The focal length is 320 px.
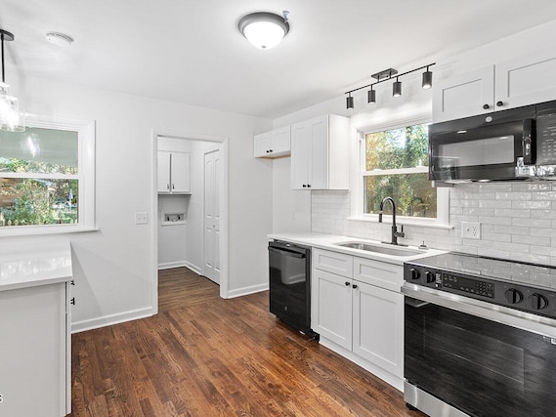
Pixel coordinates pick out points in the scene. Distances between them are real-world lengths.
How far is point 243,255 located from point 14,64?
3.07 m

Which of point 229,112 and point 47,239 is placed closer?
point 47,239

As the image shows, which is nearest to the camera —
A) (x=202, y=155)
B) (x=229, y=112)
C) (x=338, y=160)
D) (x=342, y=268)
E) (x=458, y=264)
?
(x=458, y=264)

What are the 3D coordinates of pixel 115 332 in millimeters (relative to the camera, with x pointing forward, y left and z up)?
(3243, 1644, -1259)

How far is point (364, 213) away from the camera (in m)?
3.35

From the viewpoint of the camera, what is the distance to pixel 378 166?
3213 mm

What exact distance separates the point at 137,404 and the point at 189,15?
253cm

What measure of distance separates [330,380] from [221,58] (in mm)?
2642

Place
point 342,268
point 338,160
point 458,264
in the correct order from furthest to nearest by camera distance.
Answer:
point 338,160 > point 342,268 > point 458,264

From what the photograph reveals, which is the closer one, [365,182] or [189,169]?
[365,182]

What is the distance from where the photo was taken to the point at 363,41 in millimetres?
2260

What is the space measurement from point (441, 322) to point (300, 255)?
1.43 metres

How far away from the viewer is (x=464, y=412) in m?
1.77

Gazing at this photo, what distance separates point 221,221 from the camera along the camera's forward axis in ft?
14.0

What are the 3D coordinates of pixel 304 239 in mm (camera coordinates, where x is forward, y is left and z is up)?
(3150, -265, -311)

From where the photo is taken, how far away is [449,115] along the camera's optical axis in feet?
7.20

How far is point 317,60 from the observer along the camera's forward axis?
257 cm

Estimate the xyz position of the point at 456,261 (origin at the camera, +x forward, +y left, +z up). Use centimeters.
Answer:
(212, -121, -36)

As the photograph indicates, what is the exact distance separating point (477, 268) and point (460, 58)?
165cm

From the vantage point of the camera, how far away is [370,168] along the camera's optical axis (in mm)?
3292

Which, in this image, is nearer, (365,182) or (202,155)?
(365,182)

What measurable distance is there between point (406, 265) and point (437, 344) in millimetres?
498

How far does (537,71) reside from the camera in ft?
5.86
